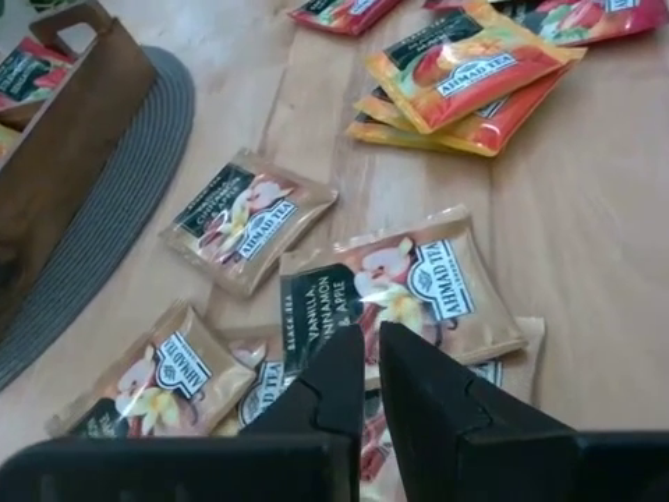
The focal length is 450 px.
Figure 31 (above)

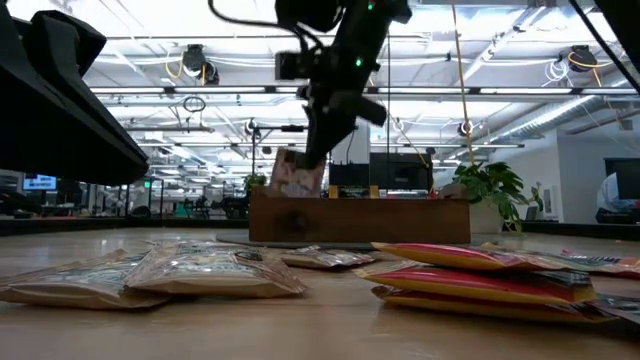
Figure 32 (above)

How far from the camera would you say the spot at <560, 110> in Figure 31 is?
189 mm.

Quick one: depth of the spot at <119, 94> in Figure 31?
315 mm.

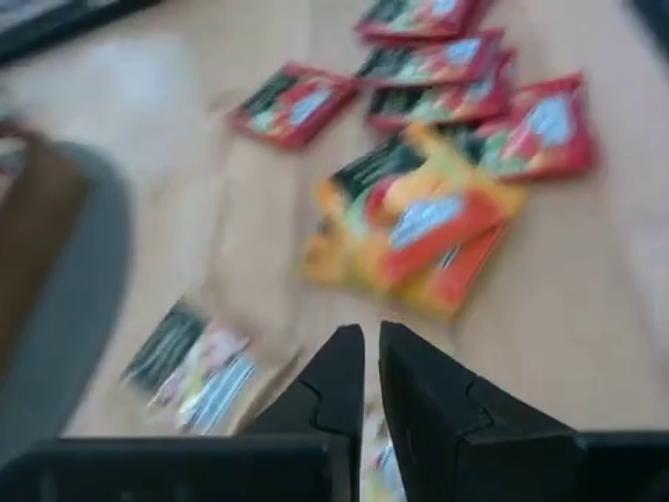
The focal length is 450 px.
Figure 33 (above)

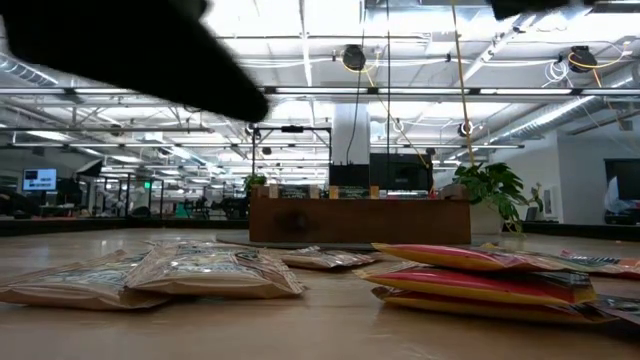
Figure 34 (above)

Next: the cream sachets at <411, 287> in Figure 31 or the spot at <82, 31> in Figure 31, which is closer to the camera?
The cream sachets at <411, 287> in Figure 31.

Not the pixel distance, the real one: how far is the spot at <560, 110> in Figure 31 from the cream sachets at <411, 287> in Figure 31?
102 mm.

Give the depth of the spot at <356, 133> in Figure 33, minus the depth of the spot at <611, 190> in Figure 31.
98 mm.

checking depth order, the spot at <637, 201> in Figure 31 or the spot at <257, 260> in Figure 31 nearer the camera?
The spot at <637, 201> in Figure 31.

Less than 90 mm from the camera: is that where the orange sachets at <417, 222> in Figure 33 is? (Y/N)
N.

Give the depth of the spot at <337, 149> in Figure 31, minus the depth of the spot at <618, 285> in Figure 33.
59 mm.

